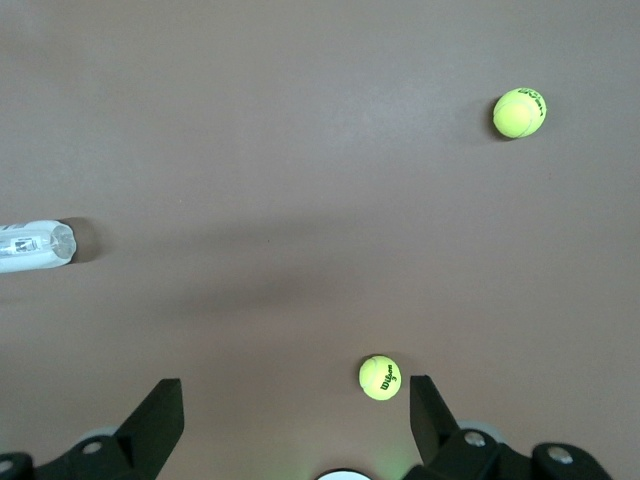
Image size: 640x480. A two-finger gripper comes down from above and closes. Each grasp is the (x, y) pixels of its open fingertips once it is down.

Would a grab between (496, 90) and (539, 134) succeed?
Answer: Yes

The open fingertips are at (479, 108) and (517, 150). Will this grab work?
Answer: No

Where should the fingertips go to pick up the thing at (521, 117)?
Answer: [[512, 82], [519, 144]]

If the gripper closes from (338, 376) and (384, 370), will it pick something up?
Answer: No

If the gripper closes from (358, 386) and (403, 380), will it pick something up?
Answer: Yes

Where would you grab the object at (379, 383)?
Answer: [[353, 379], [405, 370]]

